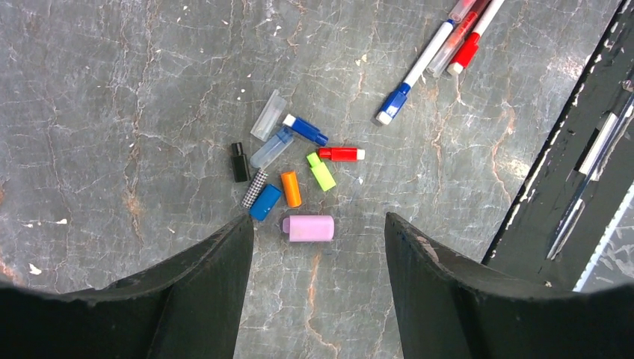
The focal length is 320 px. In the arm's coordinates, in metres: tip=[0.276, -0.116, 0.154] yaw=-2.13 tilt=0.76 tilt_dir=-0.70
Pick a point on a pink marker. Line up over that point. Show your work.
Pink marker: at (309, 228)
Spot straight below the gripper: (298, 180)
Offset right in the image: about 0.008 m
Offset up in the image: about -0.041 m
Image right, in the arm's axes = (cos(yaw), sin(yaw)) = (cos(-2.13), sin(-2.13)) = (-0.531, -0.848)
Image up, in the arm's axes = (-sin(yaw), cos(yaw)) = (0.848, -0.531)
Move = offset right * image right + offset up * image up = 0.008 * (-0.531, -0.848) + (-0.041) * (0.848, -0.531) = (-0.039, 0.015) m
New position = tip + move = (0.276, -0.116) + (-0.039, 0.015) = (0.237, -0.101) m
Length of the move = sqrt((-0.039)^2 + 0.015^2) = 0.042 m
Lined up to begin with (within 0.02 m)? 0.042 >= 0.02, so no
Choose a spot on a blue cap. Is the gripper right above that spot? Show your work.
Blue cap: at (397, 99)
Spot straight below the gripper: (298, 180)
Offset right in the image: about 0.089 m
Offset up in the image: about 0.071 m
Image right, in the arm's axes = (cos(yaw), sin(yaw)) = (cos(-2.13), sin(-2.13)) = (-0.531, -0.848)
Image up, in the arm's axes = (-sin(yaw), cos(yaw)) = (0.848, -0.531)
Move = offset right * image right + offset up * image up = 0.089 * (-0.531, -0.848) + 0.071 * (0.848, -0.531) = (0.013, -0.113) m
New position = tip + move = (0.276, -0.116) + (0.013, -0.113) = (0.289, -0.229) m
Length of the move = sqrt(0.013^2 + (-0.113)^2) = 0.114 m
Lined up (within 0.02 m)? 0.114 >= 0.02, so no
